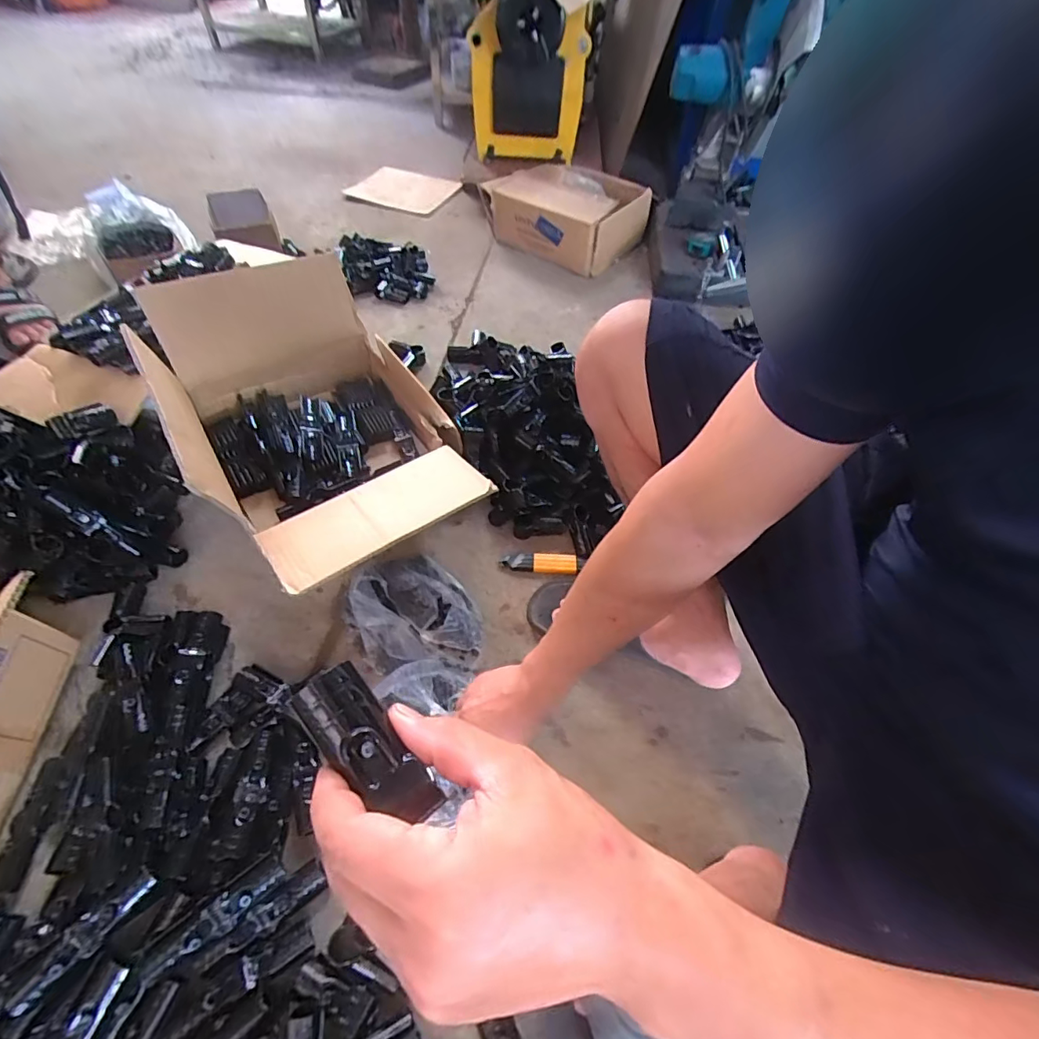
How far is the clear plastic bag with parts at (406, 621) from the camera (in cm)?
71.4
